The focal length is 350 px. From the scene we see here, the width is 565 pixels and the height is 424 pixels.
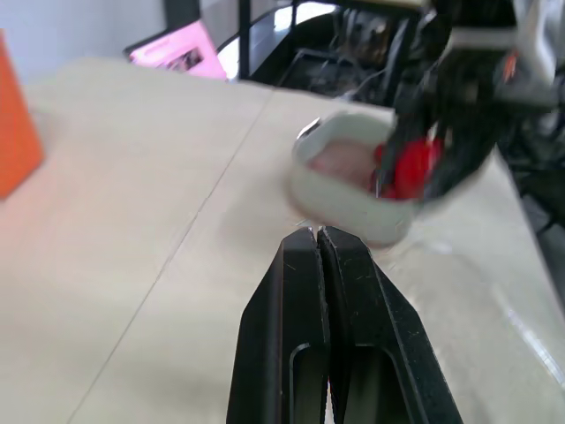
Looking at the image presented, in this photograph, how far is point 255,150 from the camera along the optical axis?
491 mm

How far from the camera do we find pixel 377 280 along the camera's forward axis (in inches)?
2.64

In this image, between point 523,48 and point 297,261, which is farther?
point 523,48

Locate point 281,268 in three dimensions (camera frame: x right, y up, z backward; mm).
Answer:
(0, -12, -70)

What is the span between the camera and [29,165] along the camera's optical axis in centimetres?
40.5

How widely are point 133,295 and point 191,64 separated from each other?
80.5cm

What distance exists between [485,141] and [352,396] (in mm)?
185

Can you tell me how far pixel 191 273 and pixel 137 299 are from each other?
2.06 inches

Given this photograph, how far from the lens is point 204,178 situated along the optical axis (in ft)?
1.430

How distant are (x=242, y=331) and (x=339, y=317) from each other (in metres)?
0.018

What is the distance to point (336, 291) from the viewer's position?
6.6cm

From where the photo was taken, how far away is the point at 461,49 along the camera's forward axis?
18.9 centimetres

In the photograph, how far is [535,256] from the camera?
39.6 centimetres

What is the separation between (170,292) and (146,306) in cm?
2.3

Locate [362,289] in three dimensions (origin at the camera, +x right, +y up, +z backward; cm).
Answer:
(1.5, -1.4, -6.5)

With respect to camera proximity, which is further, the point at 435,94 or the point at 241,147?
the point at 241,147

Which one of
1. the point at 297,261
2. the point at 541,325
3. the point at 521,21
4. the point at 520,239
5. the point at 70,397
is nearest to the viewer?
the point at 297,261

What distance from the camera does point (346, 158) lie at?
0.448 metres

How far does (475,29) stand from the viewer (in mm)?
189

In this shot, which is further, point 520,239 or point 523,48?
point 520,239

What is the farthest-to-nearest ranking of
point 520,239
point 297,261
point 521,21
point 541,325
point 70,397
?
point 520,239, point 541,325, point 70,397, point 521,21, point 297,261

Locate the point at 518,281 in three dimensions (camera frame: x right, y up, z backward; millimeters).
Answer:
(250, -74, -366)

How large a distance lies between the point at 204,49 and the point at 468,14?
93.7 centimetres
